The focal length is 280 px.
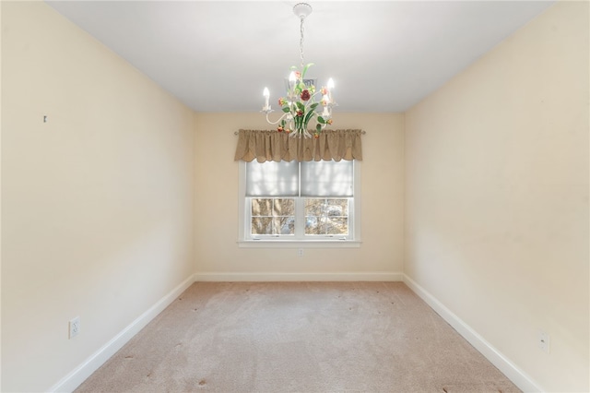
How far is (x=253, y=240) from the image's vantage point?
4199 mm

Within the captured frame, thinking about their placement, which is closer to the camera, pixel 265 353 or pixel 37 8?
pixel 37 8

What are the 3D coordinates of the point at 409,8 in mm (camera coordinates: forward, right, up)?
(1788, 746, 1219)

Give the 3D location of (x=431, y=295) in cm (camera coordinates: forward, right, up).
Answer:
(331, 165, -119)

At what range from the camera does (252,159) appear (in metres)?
4.10

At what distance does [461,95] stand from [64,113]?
133 inches

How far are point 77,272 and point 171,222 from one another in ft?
4.74

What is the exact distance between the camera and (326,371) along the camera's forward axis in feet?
6.97

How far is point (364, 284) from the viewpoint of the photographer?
404 centimetres

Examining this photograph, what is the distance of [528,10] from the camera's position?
181 centimetres

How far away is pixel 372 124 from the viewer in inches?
165

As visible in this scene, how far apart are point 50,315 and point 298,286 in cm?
278

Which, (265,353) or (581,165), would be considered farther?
(265,353)

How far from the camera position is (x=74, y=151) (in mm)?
1971

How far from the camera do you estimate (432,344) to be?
2.49 m

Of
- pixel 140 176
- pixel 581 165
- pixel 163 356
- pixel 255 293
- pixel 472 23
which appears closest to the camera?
pixel 581 165

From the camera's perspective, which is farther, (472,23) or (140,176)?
(140,176)

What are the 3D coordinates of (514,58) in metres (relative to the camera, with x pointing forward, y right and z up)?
(2.06, 1.65, 1.03)

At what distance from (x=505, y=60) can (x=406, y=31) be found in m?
0.85

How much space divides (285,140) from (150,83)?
6.04 feet

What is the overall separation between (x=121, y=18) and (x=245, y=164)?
8.00ft

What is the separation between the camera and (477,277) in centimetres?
248

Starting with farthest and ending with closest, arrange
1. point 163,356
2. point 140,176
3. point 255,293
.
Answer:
point 255,293
point 140,176
point 163,356
